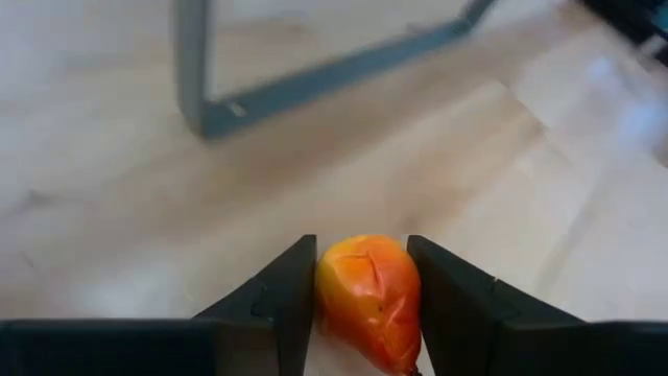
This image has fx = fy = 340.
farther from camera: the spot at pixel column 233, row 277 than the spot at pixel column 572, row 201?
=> no
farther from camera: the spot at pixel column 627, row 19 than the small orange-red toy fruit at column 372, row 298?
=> yes
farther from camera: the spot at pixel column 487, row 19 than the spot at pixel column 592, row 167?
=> yes
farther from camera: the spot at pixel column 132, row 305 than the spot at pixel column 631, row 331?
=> yes
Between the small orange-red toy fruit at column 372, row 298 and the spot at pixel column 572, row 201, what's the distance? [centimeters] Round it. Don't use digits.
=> fifteen centimetres
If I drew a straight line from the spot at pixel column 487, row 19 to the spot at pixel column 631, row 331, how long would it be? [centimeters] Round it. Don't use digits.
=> twenty-eight centimetres
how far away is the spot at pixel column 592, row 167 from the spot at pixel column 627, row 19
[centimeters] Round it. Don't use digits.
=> twenty-eight centimetres
